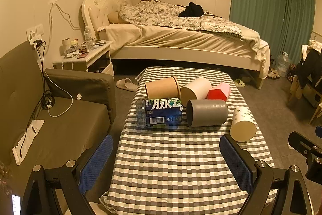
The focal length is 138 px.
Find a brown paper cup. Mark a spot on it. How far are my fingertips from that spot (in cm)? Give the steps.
Where the fingertips would meet: at (165, 132), depth ≈ 13.1 cm
Brown paper cup: at (161, 88), depth ≈ 37.0 cm
Forward = object depth - fingertip depth = 37.0 - 13.1 = 23.9 cm
Right of the fingertips ≈ -1.0 cm
Down from the fingertips ≈ -5.9 cm
Straight-line distance = sqrt(forward^2 + right^2 + down^2) = sqrt(23.9^2 + (-1.0)^2 + (-5.9)^2) = 24.6 cm
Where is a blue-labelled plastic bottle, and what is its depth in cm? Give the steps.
Position in the image: (158, 113)
Edge pixels: (136, 114), (182, 112)
Apparent span = sqrt((182 - 136)^2 + (114 - 112)^2) = 46 px
Actual span ≈ 10.9 cm
Depth = focal length * actual span / apparent span = 138 * 10.9 / 46 = 32.7 cm
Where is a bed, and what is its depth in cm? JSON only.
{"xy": [182, 37], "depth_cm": 123.3}
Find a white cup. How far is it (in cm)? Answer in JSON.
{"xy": [196, 88], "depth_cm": 38.6}
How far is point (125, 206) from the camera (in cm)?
18.5
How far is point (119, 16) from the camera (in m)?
1.403
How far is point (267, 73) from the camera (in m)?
1.295
